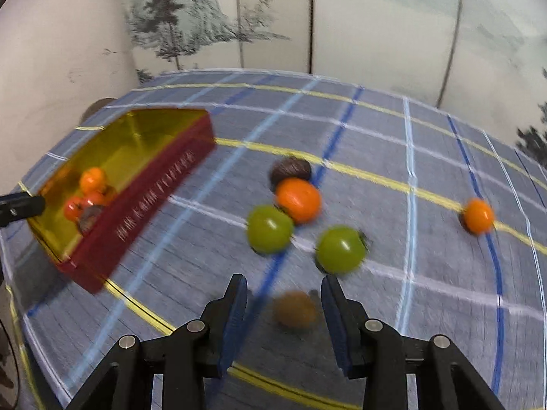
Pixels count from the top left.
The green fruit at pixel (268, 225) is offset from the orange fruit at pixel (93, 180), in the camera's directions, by 21.8cm to the right, 5.1cm down and 5.2cm back.
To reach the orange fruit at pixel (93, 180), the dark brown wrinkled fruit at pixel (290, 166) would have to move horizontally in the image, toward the left.
